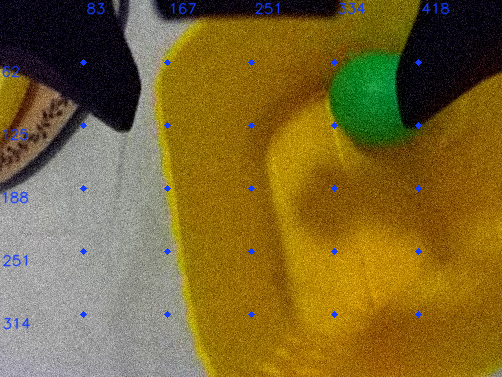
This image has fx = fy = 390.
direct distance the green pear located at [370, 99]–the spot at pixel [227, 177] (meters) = 0.104
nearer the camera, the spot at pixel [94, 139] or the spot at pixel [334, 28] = spot at pixel [334, 28]
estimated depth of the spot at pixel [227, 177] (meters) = 0.251
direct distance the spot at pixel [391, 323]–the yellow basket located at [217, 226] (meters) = 0.135
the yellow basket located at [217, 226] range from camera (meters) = 0.226
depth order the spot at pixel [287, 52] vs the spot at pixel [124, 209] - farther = spot at pixel [124, 209]
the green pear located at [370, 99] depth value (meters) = 0.228
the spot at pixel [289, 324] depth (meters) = 0.258
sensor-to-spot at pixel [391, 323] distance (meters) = 0.241
